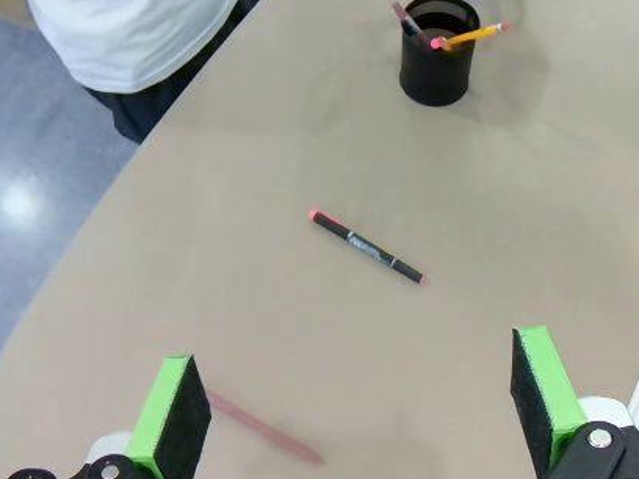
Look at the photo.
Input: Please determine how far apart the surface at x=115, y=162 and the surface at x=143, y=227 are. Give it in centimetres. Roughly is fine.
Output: 127 cm
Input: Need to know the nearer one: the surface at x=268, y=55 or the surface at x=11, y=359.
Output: The surface at x=11, y=359
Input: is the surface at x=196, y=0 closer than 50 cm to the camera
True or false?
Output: False
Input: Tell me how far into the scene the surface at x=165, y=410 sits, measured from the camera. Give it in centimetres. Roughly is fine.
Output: 12 cm
